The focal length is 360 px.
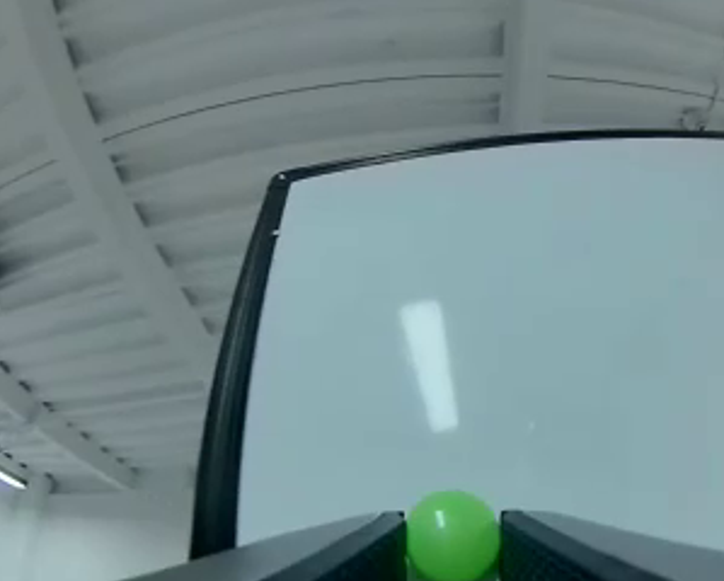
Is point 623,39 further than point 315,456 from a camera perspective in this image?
Yes

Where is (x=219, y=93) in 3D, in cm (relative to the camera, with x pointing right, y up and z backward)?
(-53.1, 71.2, -127.6)

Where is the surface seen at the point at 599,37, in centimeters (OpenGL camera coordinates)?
(85.9, 103.1, -111.4)

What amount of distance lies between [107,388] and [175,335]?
1026 mm

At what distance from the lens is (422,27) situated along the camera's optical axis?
1.16 meters

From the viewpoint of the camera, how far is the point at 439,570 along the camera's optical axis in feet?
0.28

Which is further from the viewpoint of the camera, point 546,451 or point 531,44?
point 531,44

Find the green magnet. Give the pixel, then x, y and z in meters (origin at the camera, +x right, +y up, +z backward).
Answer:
(456, 541), at (0.024, -0.071, -0.087)

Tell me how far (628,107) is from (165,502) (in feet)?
14.43

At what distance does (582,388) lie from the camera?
115 millimetres

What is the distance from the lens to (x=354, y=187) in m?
0.28

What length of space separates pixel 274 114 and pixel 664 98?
1665 mm

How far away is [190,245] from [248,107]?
0.68m

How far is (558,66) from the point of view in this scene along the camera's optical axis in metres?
1.21

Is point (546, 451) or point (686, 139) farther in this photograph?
point (686, 139)

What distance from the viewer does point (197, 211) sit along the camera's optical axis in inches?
62.00

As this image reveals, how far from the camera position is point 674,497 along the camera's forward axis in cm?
8.3

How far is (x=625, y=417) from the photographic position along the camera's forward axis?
0.10m
